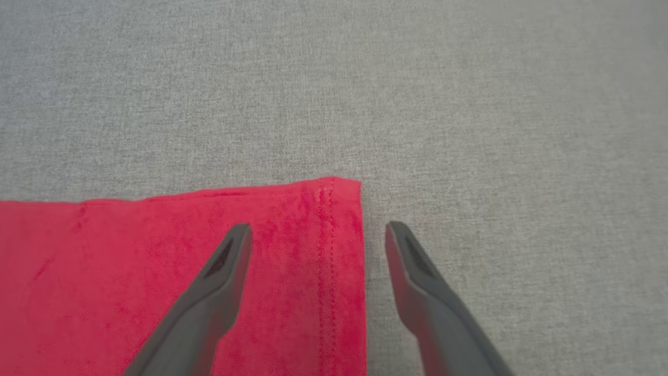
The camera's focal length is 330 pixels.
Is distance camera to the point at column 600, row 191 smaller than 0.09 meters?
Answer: No.
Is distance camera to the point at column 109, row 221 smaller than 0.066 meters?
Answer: No.
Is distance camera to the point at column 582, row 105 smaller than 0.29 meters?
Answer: Yes.
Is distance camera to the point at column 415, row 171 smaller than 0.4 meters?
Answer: Yes.
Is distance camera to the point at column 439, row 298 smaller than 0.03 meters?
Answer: No.
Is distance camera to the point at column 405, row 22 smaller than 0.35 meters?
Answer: Yes.
